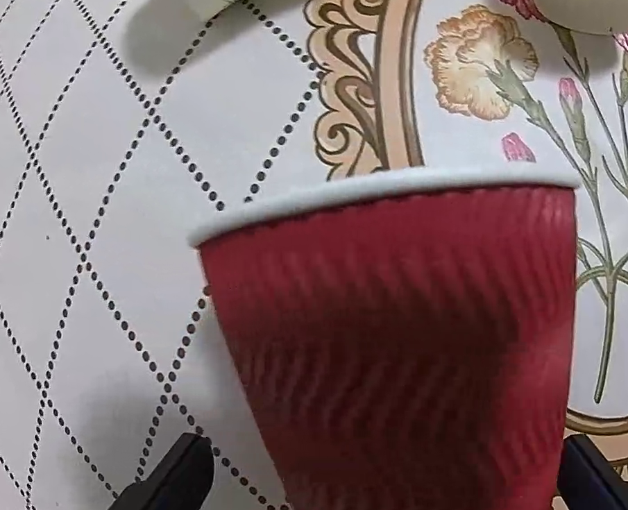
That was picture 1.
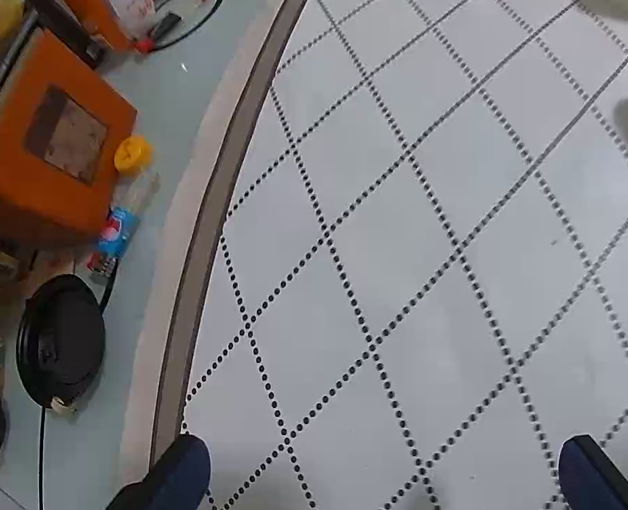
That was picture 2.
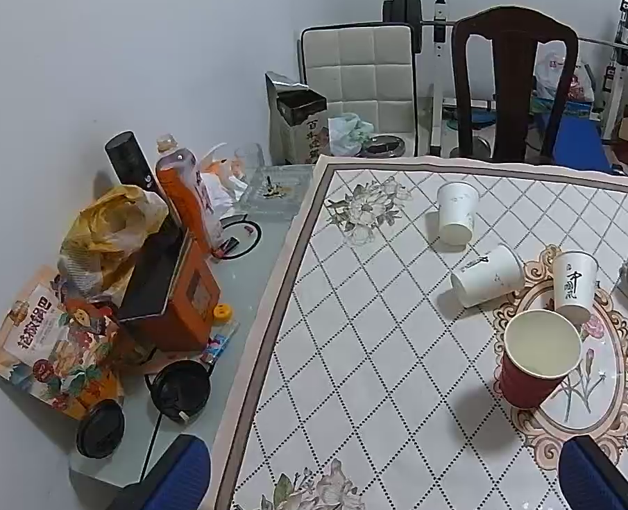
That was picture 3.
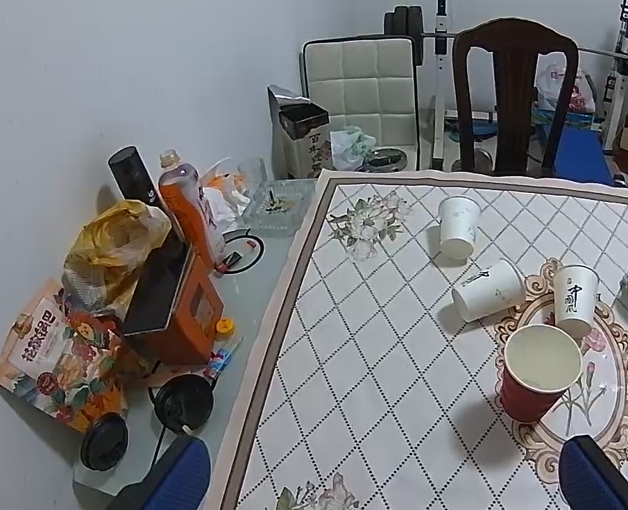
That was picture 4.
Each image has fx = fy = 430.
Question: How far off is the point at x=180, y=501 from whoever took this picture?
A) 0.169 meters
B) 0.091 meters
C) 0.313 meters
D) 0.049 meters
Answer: B

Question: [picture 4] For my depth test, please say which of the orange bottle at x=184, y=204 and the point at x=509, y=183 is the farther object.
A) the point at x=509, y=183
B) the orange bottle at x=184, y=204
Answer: A

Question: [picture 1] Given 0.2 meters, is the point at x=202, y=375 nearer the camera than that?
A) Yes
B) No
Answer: A

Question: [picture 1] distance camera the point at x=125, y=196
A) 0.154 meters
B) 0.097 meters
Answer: A

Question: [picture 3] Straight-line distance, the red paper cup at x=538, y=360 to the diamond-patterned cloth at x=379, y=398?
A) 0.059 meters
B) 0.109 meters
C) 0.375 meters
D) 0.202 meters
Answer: D

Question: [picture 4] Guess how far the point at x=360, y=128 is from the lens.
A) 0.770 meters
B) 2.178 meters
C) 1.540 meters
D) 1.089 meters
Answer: C

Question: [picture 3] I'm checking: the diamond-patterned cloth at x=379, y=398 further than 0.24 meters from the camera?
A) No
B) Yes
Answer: B

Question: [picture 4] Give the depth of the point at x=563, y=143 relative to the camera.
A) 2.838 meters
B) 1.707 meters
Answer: B

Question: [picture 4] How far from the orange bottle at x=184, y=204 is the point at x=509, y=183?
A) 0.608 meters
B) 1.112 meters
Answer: A

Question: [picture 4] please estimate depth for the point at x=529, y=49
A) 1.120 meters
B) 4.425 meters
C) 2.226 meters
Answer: A

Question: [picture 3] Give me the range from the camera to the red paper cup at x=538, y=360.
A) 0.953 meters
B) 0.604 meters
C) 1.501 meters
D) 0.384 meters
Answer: D

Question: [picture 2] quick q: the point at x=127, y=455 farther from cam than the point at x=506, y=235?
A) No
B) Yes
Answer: B

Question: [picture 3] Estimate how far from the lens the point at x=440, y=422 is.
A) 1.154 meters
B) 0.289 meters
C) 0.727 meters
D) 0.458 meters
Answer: D

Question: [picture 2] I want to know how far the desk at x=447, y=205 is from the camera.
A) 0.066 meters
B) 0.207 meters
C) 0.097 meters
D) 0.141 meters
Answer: B

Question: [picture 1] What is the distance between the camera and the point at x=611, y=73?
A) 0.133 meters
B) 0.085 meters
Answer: A

